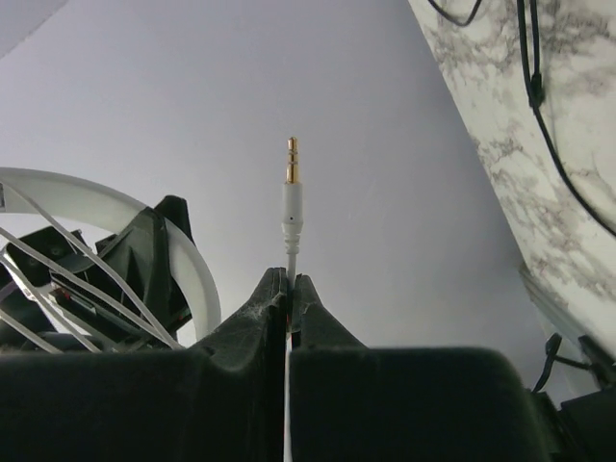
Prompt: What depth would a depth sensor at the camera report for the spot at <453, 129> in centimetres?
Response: Maybe 57.5 cm.

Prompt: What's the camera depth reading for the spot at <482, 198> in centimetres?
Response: 59.8 cm or so.

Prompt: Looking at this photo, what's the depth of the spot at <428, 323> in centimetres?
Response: Looks like 67.1 cm.

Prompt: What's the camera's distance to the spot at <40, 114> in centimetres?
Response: Looks like 67.3 cm.

